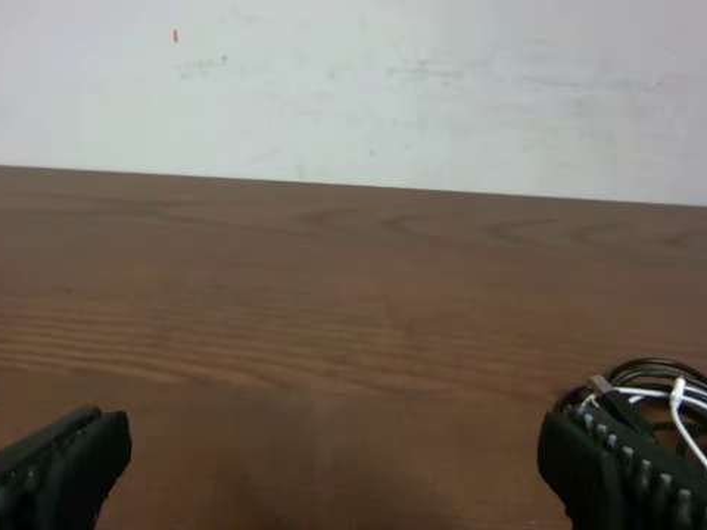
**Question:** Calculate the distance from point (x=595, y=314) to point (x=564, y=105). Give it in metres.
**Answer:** Just about 0.272 metres.

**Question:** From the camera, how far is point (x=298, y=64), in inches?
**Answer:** Roughly 21.2 inches from the viewpoint.

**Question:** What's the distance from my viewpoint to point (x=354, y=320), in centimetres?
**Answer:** Looks like 38.6 centimetres.

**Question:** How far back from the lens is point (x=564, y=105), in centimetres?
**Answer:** Maybe 55.9 centimetres.

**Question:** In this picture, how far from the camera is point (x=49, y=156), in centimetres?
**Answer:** Around 59.6 centimetres.

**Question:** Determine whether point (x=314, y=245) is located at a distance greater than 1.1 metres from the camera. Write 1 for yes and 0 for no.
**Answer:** 0

